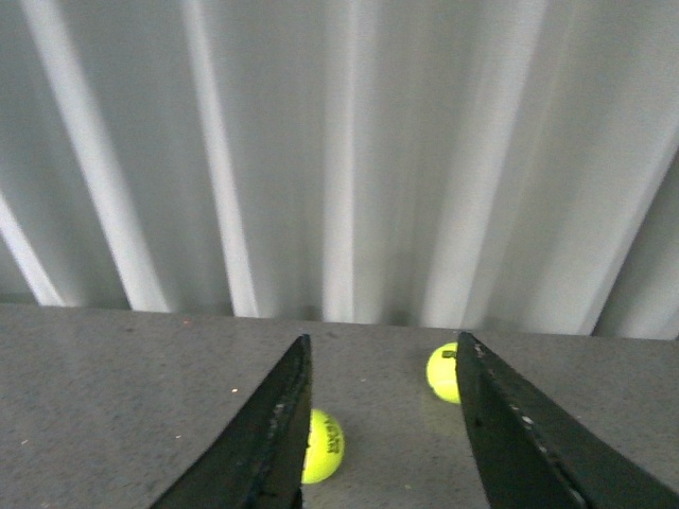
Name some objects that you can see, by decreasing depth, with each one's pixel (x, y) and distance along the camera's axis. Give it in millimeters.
- yellow tennis ball: [441, 365]; 493 mm
- white curtain: [499, 164]; 466 mm
- yellow tennis ball: [325, 451]; 395 mm

